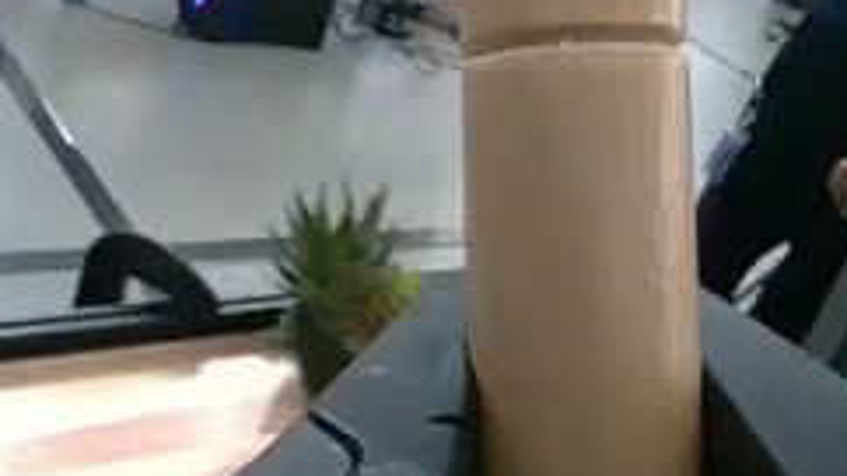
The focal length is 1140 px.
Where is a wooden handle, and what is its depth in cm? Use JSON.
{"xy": [575, 141], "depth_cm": 8.4}
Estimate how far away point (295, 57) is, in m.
3.779
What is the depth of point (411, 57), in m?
4.184
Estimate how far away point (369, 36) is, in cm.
420.7
